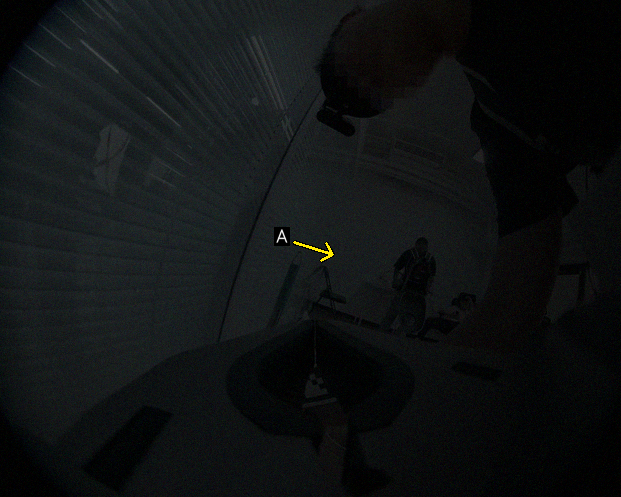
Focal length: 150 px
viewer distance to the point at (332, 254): 2.56 meters
